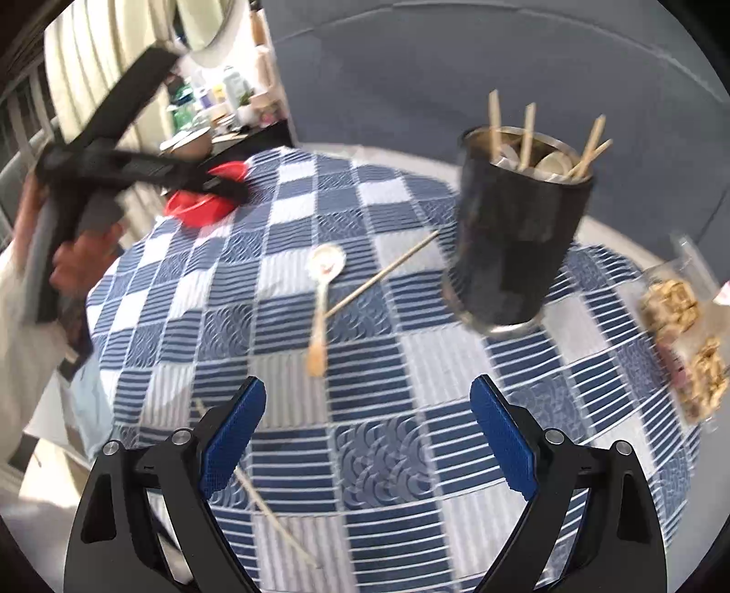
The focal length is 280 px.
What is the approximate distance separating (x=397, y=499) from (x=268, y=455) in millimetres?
109

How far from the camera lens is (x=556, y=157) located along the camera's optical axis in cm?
16.9

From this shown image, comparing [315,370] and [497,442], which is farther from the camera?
[315,370]

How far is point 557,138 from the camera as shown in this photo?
282 millimetres

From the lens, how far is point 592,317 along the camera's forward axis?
9.23 inches

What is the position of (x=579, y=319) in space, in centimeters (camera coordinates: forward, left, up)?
(23.6, -23.2, -1.8)

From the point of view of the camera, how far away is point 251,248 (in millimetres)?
371

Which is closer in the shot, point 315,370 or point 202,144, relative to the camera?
point 315,370

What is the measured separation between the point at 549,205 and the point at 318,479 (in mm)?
250

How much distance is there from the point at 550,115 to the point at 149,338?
0.632 m

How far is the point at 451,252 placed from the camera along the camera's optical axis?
0.318 meters

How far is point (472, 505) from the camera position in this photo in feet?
0.513

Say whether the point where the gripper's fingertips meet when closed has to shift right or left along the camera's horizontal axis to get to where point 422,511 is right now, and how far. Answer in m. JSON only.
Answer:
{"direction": "right", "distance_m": 0.041}

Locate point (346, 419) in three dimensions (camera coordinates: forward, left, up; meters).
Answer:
(0.214, 0.014, -0.094)

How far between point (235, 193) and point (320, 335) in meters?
0.146

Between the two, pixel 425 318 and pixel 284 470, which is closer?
pixel 284 470

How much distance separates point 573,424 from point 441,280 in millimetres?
199

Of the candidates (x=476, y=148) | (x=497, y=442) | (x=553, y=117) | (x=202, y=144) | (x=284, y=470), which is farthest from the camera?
(x=202, y=144)

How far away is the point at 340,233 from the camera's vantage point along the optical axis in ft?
1.194

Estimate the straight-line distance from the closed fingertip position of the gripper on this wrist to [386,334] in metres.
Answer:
0.133

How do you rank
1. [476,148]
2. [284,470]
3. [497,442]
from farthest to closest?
1. [284,470]
2. [476,148]
3. [497,442]

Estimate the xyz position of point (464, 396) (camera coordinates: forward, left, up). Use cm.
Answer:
(21.3, -8.3, -7.7)

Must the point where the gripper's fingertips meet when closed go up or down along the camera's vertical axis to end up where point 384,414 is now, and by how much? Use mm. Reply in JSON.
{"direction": "down", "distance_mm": 53}

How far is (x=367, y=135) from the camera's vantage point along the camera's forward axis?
52.1 cm

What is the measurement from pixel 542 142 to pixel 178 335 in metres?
0.432

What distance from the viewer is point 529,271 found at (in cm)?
18.0

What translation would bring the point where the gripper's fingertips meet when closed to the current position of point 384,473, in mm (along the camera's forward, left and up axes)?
(54, -15, -92)
